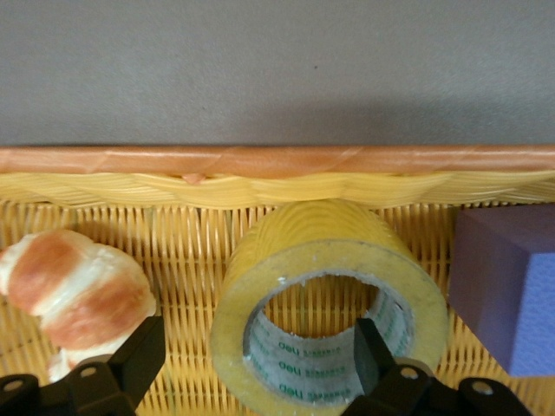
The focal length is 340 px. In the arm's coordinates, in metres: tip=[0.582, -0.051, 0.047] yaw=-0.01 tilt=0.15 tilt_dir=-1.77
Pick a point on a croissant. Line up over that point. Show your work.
Croissant: at (74, 290)
Going straight down, the gripper lands at: (259, 338)
Gap right in the picture ≈ -0.088 m
Gap up in the picture ≈ 0.026 m
Picture right, in the arm's axes = (cos(yaw), sin(yaw)) = (cos(-0.01), sin(-0.01)) = (1.000, -0.010)
Picture up, in the arm's axes = (-sin(yaw), cos(yaw)) = (0.010, 1.000)
Move = gap right × picture right + gap up × picture up = -0.088 × (1.000, -0.010) + 0.026 × (0.010, 1.000) = (-0.088, 0.027) m
New position = tip + move = (0.582, -0.051) + (-0.088, 0.027) = (0.494, -0.024) m
Distance to move = √((-0.088)² + 0.027²) = 0.092 m
Lined up to begin with (within 0.02 m)? 0.092 ≥ 0.02, so no
